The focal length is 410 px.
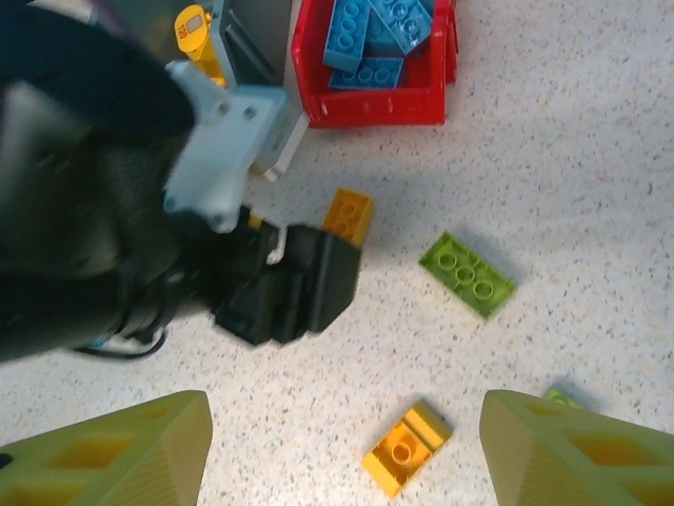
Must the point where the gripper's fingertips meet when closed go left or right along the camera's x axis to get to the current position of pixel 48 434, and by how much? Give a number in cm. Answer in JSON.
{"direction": "left", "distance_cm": 5.1}

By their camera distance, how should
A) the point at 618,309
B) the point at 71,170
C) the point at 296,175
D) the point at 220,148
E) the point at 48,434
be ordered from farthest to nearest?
the point at 296,175 > the point at 618,309 > the point at 220,148 > the point at 71,170 > the point at 48,434

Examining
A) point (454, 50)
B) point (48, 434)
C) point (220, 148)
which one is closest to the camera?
point (48, 434)

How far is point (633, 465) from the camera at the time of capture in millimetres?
61

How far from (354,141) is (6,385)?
467 millimetres

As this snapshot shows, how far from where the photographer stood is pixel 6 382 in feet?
1.51

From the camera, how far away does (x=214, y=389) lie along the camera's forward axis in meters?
0.36

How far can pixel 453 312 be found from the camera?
309 mm

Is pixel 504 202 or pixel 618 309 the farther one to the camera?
pixel 504 202

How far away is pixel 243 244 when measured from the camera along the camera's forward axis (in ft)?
0.68

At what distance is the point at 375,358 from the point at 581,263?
164 mm

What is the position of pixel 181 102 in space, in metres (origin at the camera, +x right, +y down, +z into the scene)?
(-0.050, -0.049, 0.130)

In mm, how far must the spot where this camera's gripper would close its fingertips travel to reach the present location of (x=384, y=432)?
234

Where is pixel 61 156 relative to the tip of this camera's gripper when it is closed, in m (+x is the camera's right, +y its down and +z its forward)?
(-0.070, -0.059, 0.008)

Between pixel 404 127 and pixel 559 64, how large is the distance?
0.427 feet

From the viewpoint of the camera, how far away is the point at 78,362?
429mm

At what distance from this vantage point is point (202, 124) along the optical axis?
0.690ft

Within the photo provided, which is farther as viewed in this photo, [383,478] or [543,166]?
[543,166]

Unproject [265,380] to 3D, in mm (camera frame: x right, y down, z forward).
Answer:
(-62, 104, 349)

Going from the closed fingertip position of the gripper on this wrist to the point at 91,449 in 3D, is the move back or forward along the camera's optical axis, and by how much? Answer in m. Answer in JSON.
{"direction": "back", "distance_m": 0.022}

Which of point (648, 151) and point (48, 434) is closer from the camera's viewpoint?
point (48, 434)

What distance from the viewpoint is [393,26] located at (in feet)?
1.12

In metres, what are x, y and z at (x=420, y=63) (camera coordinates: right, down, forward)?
(0.071, -0.168, 0.356)

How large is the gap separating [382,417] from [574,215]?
0.669ft

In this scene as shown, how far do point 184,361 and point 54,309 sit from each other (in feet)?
0.86

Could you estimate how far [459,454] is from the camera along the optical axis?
0.28 metres

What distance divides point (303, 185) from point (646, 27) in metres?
0.30
